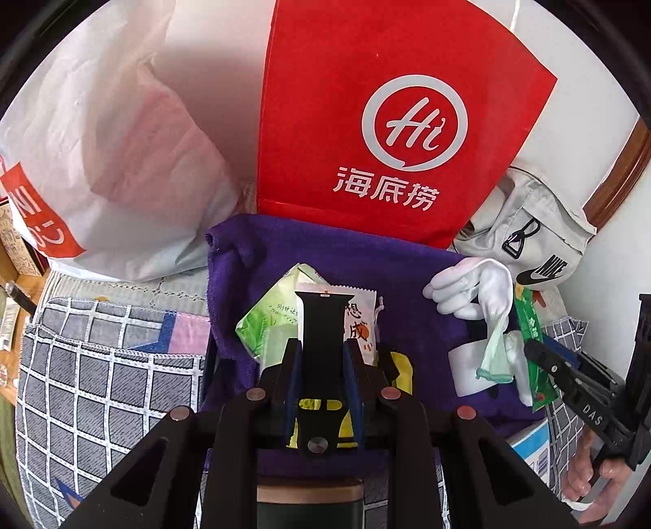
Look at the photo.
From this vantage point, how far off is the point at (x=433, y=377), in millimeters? Around 211 millimeters
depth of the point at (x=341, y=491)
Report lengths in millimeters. Around 103 millimeters
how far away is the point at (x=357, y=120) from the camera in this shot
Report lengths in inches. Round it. Around 6 inches
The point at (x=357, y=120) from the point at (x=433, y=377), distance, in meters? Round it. Around 0.23 meters
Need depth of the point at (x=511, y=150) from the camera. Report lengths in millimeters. Around 154 millimeters
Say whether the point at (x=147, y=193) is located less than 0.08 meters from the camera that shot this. No
